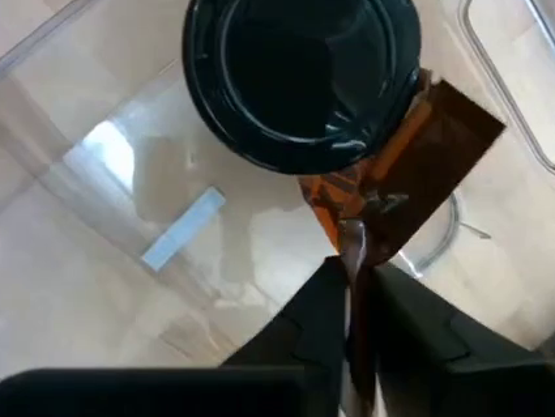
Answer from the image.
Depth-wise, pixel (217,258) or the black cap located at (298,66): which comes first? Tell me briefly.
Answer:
The nearer one is the black cap located at (298,66).
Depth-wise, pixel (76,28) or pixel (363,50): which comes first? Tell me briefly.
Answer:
The nearer one is pixel (363,50).
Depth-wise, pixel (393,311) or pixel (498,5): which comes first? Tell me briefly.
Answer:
The nearer one is pixel (393,311).
